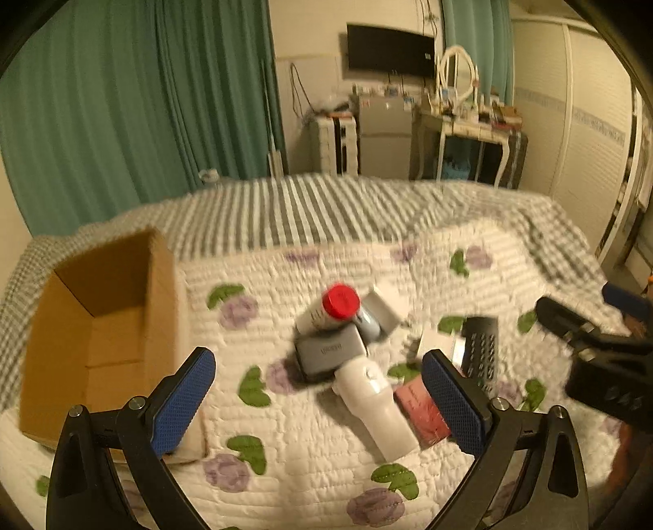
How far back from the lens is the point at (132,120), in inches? 39.8 in
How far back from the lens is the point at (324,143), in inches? 58.7 in
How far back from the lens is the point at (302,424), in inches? 8.0 in
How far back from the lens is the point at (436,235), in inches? 12.8 in
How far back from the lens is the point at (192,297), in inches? 11.6 in
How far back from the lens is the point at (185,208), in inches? 16.9 in
